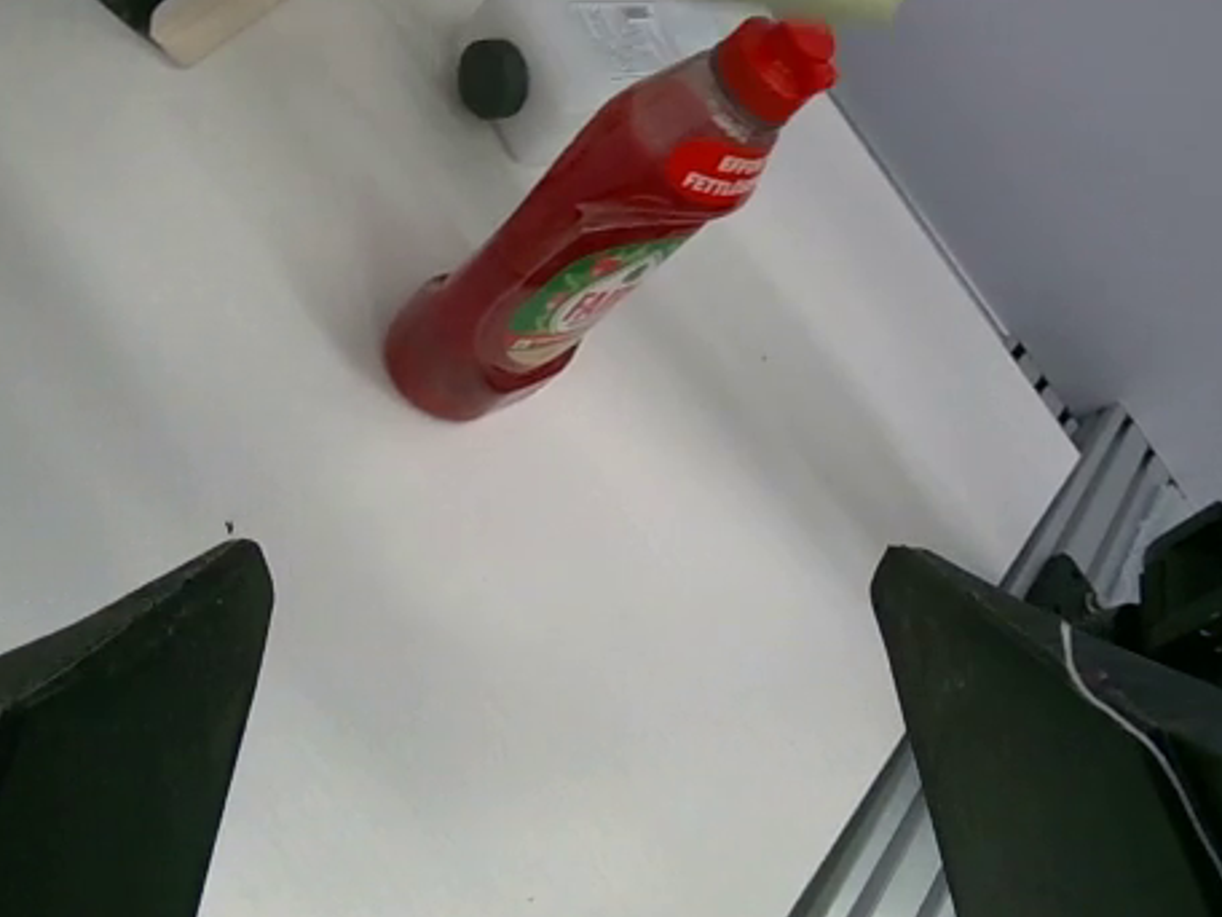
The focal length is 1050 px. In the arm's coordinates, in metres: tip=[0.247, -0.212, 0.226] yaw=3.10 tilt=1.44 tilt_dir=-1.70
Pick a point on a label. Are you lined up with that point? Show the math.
Label: at (598, 282)
Spot straight below the gripper: (167, 826)
Offset right in the picture ≈ 0.082 m
Offset up in the picture ≈ 0.173 m
Picture right, in the arm's axes = (cos(yaw), sin(yaw)) = (cos(3.10), sin(3.10)) = (-0.999, 0.042)
Picture up, in the arm's axes = (-sin(yaw), cos(yaw)) = (-0.042, -0.999)
Move = offset right · picture right + offset up · picture up = 0.082 · (-0.999, 0.042) + 0.173 · (-0.042, -0.999) = (-0.089, -0.169) m
Target = tip + move = (0.247, -0.212) + (-0.089, -0.169) = (0.158, -0.381) m
Length of the move = √((-0.089)² + (-0.169)²) = 0.191 m
Lined up (within 0.02 m)? 0.191 ≥ 0.02, so no
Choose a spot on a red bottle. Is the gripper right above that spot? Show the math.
Red bottle: at (671, 156)
Spot straight below the gripper: (167, 826)
Offset right in the picture ≈ 0.068 m
Offset up in the picture ≈ 0.174 m
Picture right, in the arm's axes = (cos(yaw), sin(yaw)) = (cos(3.10), sin(3.10)) = (-0.999, 0.042)
Picture up, in the arm's axes = (-sin(yaw), cos(yaw)) = (-0.042, -0.999)
Move = offset right · picture right + offset up · picture up = 0.068 · (-0.999, 0.042) + 0.174 · (-0.042, -0.999) = (-0.075, -0.171) m
Target = tip + move = (0.247, -0.212) + (-0.075, -0.171) = (0.172, -0.383) m
Length of the move = √((-0.075)² + (-0.171)²) = 0.187 m
Lined up (within 0.02 m)? 0.187 ≥ 0.02, so no
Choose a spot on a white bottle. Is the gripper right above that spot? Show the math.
White bottle: at (545, 54)
Spot straight below the gripper: (167, 826)
Offset right in the picture ≈ 0.084 m
Offset up in the picture ≈ 0.343 m
Picture right, in the arm's axes = (cos(yaw), sin(yaw)) = (cos(3.10), sin(3.10)) = (-0.999, 0.042)
Picture up, in the arm's axes = (-sin(yaw), cos(yaw)) = (-0.042, -0.999)
Move = offset right · picture right + offset up · picture up = 0.084 · (-0.999, 0.042) + 0.343 · (-0.042, -0.999) = (-0.098, -0.339) m
Target = tip + move = (0.247, -0.212) + (-0.098, -0.339) = (0.149, -0.551) m
Length of the move = √((-0.098)² + (-0.339)²) = 0.353 m
Lined up (within 0.02 m)? 0.353 ≥ 0.02, so no
